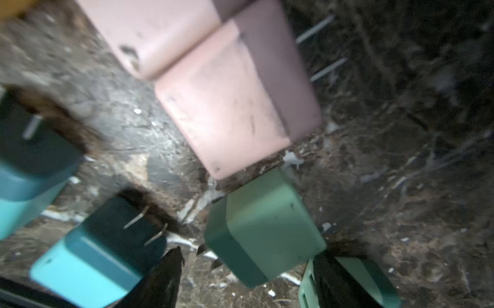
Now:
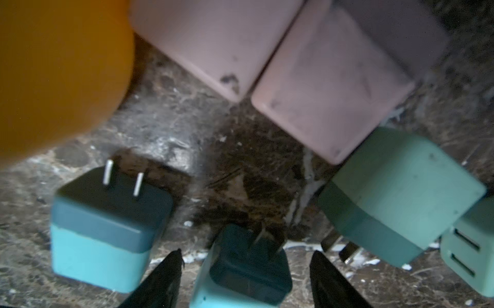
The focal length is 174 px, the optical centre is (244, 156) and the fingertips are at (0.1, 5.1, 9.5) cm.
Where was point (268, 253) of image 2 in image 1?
[144, 239]
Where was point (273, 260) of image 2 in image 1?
[146, 247]
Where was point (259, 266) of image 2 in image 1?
[123, 246]
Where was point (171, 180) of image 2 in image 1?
[67, 126]
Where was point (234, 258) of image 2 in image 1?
[97, 230]
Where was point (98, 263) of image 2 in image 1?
out of view
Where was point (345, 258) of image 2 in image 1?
[215, 266]
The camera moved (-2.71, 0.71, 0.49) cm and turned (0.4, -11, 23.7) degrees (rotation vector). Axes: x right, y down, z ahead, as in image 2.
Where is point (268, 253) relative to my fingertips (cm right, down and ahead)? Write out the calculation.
Match in image 1: (144, 239)
Lens distortion: small
Without the rotation = (144, 239) rotated by (-0.4, 11, -23.7) degrees = (221, 260)
Parallax in x = 221 - 268 = -47 px
Pixels from centre = 221 - 244 = -23 px
Depth = (focal length × move right - pixels from centre × move ahead) / parallax = (174 × (-2.71) - (-23) × 0.49) / (-47) = (-471.54 - (-11.27)) / (-47) = -460.27 / (-47) = 9.8 cm
Right of the camera ≈ 1.3 cm
Down from the camera ≈ 5.1 cm
Offset = (right, down, depth) - fingertips = (1.3, 5.1, 9.8) - (0.1, 5.1, 9.5) = (1.2, 0.0, 0.3) cm
Between the fingers? yes
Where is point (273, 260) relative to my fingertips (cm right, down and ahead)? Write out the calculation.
Match in image 1: (146, 247)
Lens distortion: small
Without the rotation = (146, 247) rotated by (-0.4, 11, -23.7) degrees = (226, 266)
Parallax in x = 226 - 273 = -47 px
Pixels from centre = 226 - 244 = -18 px
Depth = (focal length × move right - pixels from centre × move ahead) / parallax = (174 × (-2.71) - (-18) × 0.49) / (-47) = (-471.54 - (-8.82)) / (-47) = -462.72 / (-47) = 9.8 cm
Right of the camera ≈ 1.6 cm
Down from the camera ≈ 5.6 cm
Offset = (right, down, depth) - fingertips = (1.6, 5.6, 9.8) - (0.1, 5.1, 9.5) = (1.5, 0.5, 0.3) cm
Between the fingers? yes
